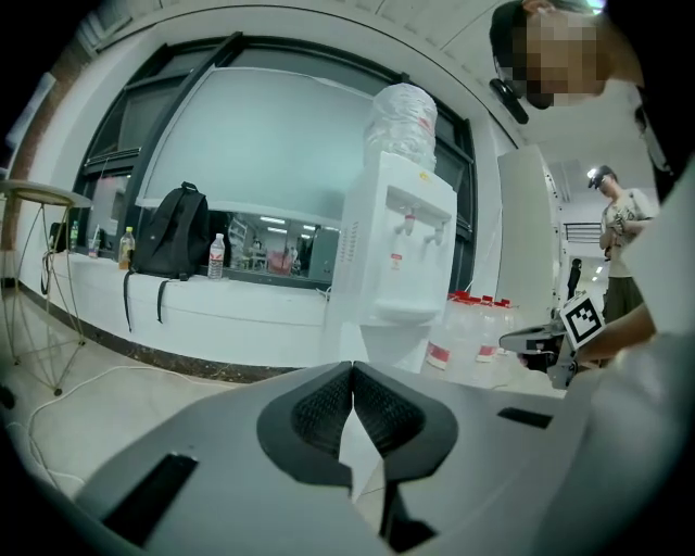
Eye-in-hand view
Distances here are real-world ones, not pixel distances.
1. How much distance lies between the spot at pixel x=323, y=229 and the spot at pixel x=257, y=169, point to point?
About 54.2 centimeters
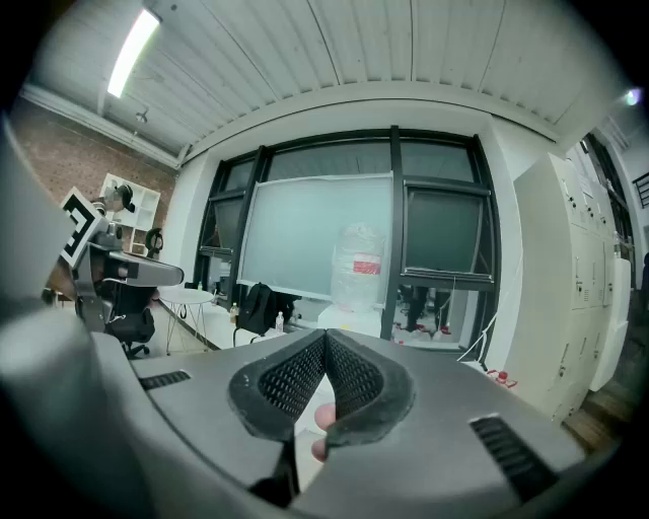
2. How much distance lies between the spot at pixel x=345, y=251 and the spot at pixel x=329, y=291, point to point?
About 72.8 centimeters
